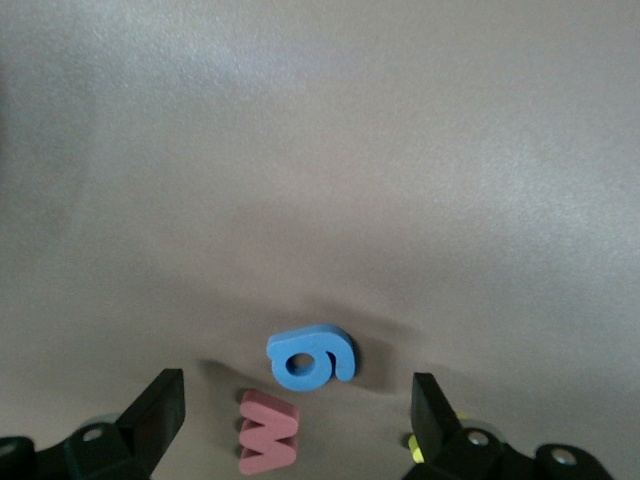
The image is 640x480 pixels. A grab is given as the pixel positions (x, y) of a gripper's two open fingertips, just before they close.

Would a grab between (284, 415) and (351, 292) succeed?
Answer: No

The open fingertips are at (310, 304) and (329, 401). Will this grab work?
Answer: Yes

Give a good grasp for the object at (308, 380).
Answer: [[298, 302], [326, 404]]

